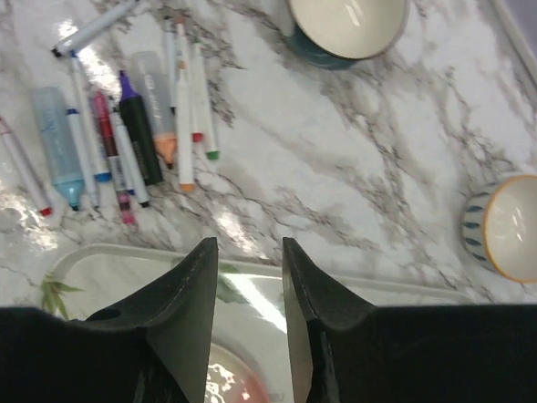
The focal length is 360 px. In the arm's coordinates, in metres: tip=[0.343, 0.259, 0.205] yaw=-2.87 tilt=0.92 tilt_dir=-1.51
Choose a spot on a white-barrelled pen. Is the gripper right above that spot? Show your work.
White-barrelled pen: at (74, 42)
Where the gripper would land: (203, 224)
Gap right in the picture ≈ -0.109 m
Gap up in the picture ≈ 0.156 m
Picture right, in the arm's axes = (cos(yaw), sin(yaw)) = (cos(-2.87), sin(-2.87)) = (-0.963, -0.268)
Picture up, in the arm's axes = (-sin(yaw), cos(yaw)) = (0.268, -0.963)
Move = gap right × picture right + gap up × picture up = -0.109 × (-0.963, -0.268) + 0.156 × (0.268, -0.963) = (0.147, -0.121) m
Target = tip + move = (0.343, 0.259) + (0.147, -0.121) = (0.490, 0.138) m
Distance to move = √(0.147² + (-0.121)²) = 0.190 m
Lined up (within 0.02 m)? 0.190 ≥ 0.02, so no
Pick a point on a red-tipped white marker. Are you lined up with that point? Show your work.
Red-tipped white marker: at (21, 162)
Where the gripper would land: (203, 224)
Gap right in the picture ≈ -0.151 m
Gap up in the picture ≈ 0.054 m
Picture right, in the arm's axes = (cos(yaw), sin(yaw)) = (cos(-2.87), sin(-2.87)) = (-0.963, -0.268)
Picture up, in the arm's axes = (-sin(yaw), cos(yaw)) = (0.268, -0.963)
Move = gap right × picture right + gap up × picture up = -0.151 × (-0.963, -0.268) + 0.054 × (0.268, -0.963) = (0.160, -0.012) m
Target = tip + move = (0.343, 0.259) + (0.160, -0.012) = (0.503, 0.247) m
Distance to move = √(0.160² + (-0.012)²) = 0.160 m
Lined up (within 0.02 m)? 0.160 ≥ 0.02, so no
